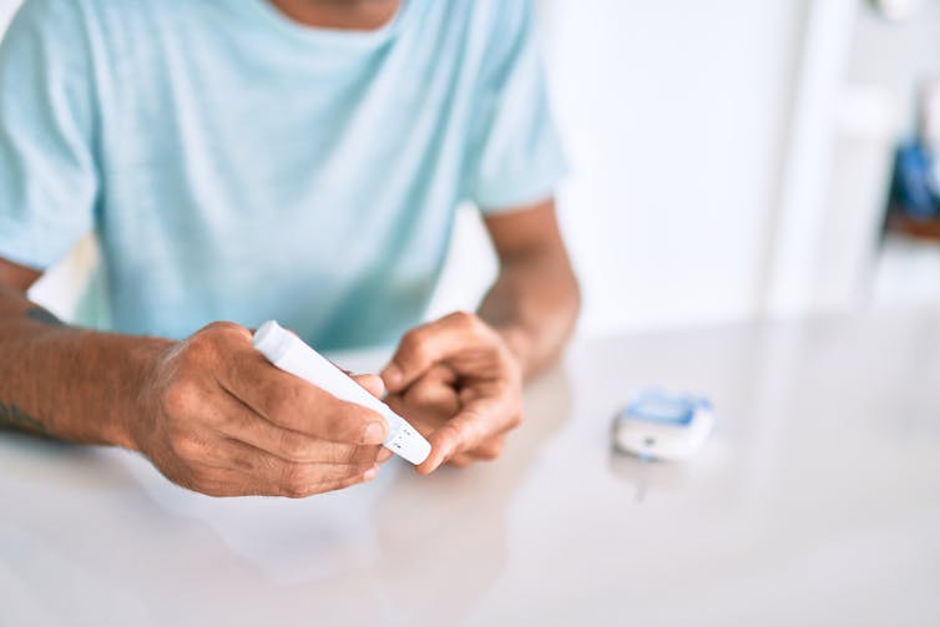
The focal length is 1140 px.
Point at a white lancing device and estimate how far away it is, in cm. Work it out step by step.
Location: (337, 385)
Endpoints: (259, 328), (429, 454)
Size in pixels = sqrt((429 - 259)^2 + (454 - 328)^2) = 212 px
Physical size ≈ 9.3 cm
Distance = focal length * physical size / size in pixels = 1140 * 9.3 / 212 = 50.0 cm
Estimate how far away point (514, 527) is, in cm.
56.9
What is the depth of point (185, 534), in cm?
54.9
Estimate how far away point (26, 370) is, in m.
0.610
